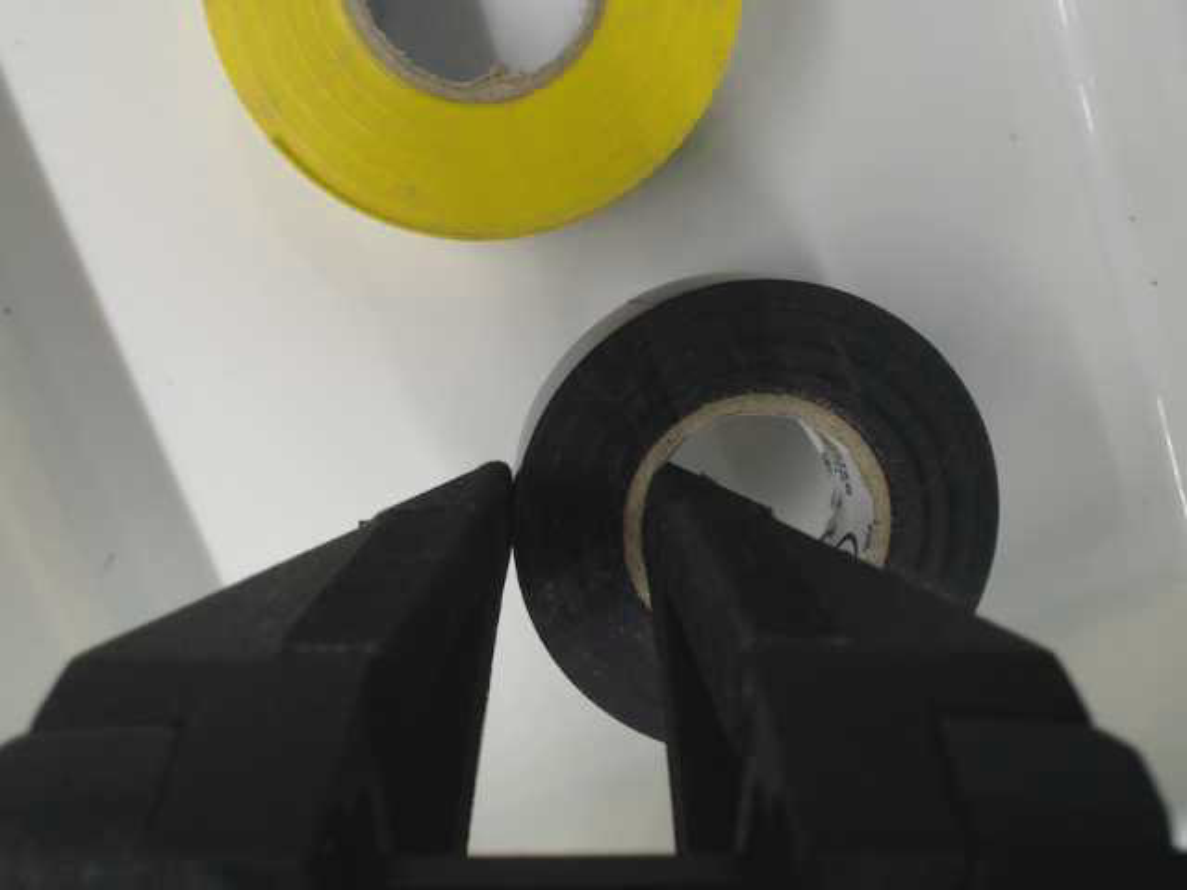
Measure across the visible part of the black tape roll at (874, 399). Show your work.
Physical size ≈ 6.1 cm
Opposite edges: (518, 576), (962, 384)
Size in the image = √((962 - 518)² + (576 - 384)²) = 484 px
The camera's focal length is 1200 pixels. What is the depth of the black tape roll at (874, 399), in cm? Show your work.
Depth = focal length · physical size / size in the image = 1200 · 6.1 / 484 = 15.1 cm
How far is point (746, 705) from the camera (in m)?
0.094
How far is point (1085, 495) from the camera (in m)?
0.205
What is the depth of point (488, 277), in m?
0.190
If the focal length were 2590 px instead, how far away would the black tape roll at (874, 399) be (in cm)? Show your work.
Depth = focal length · physical size / size in the image = 2590 · 6.1 / 484 = 32.6 cm
